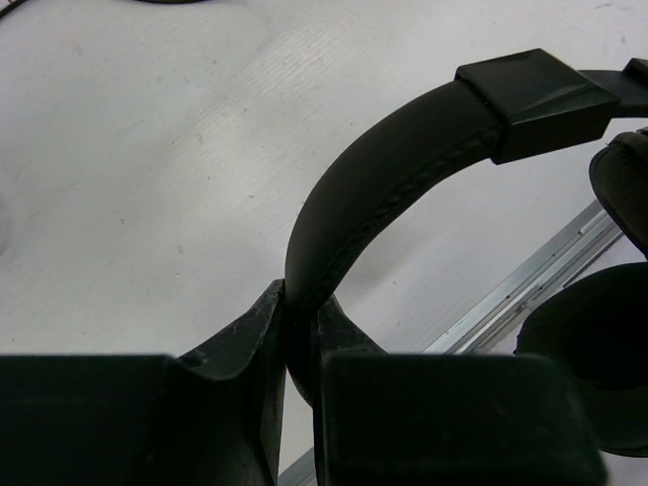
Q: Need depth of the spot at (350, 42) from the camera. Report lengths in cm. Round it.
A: Approx. 30 cm.
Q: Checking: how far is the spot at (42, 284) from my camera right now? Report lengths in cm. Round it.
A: Approx. 28 cm.
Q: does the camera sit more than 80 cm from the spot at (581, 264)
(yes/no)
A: No.
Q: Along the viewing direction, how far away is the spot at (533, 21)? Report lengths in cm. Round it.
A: Approx. 33 cm.
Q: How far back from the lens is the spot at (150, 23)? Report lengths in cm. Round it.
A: Approx. 27 cm.
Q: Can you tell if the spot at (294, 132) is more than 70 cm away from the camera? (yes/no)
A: No.
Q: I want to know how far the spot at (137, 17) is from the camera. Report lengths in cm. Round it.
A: Approx. 26 cm.
